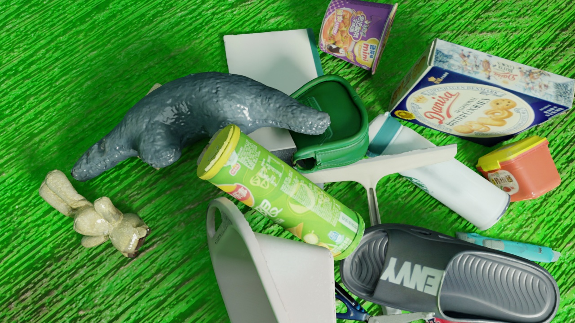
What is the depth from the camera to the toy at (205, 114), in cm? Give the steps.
Edge pixels: (71, 171), (328, 115)
Actual size parallel to the image plane ≈ 35.4 cm
Size in the image = √((328 − 71)² + (171 − 115)²) = 263 px
Focal length ≈ 410 px
Distance = focal length × actual size / size in the image = 410 × 35.4 / 263 = 55.2 cm
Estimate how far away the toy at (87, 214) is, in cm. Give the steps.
Edge pixels: (39, 187), (139, 248)
Actual size parallel to the image plane ≈ 15.6 cm
Size in the image = √((139 − 39)² + (248 − 187)²) = 117 px
Distance = focal length × actual size / size in the image = 410 × 15.6 / 117 = 54.7 cm
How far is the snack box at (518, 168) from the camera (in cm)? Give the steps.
Edge pixels: (476, 167), (548, 143)
Actual size parallel to the image plane ≈ 11.3 cm
Size in the image = √((548 − 476)² + (167 − 143)²) = 76 px
Distance = focal length × actual size / size in the image = 410 × 11.3 / 76 = 61.0 cm
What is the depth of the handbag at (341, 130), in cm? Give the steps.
Edge pixels: (329, 74), (329, 168)
Actual size parallel to the image plane ≈ 12.9 cm
Size in the image = 168 − 74 = 94 px
Distance = focal length × actual size / size in the image = 410 × 12.9 / 94 = 56.3 cm
